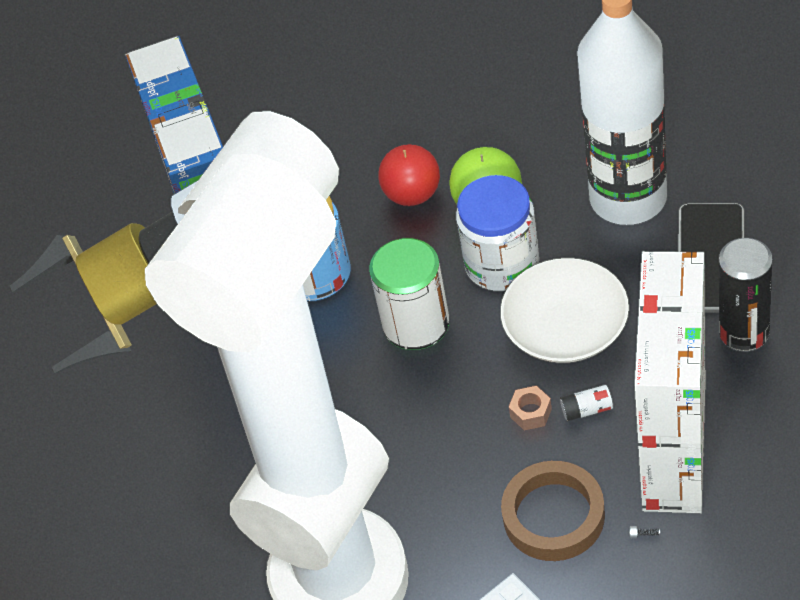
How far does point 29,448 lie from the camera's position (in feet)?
6.832

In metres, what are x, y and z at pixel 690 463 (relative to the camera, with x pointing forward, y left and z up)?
(1.853, -0.280, -0.158)

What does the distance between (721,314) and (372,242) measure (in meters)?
0.419

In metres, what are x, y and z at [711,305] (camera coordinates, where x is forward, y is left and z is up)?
(2.067, -0.335, -0.006)

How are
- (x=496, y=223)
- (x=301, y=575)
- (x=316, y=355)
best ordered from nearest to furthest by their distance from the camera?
(x=316, y=355), (x=301, y=575), (x=496, y=223)

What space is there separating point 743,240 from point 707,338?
14.2 cm

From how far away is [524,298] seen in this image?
209.7cm

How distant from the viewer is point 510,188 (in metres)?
2.071

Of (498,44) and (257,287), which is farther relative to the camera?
(498,44)

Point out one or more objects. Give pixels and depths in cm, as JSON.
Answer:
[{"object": "can", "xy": [745, 294], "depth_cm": 195.2}, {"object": "battery", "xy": [586, 403], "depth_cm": 199.4}]

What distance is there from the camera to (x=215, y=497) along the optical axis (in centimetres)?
201.3

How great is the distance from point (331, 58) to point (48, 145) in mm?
363

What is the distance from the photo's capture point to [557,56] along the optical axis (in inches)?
91.72

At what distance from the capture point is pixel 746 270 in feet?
6.342

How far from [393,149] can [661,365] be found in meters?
0.548

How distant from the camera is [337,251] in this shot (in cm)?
211.0

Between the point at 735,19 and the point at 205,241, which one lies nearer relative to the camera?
the point at 205,241

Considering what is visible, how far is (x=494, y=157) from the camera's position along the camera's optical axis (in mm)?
2148
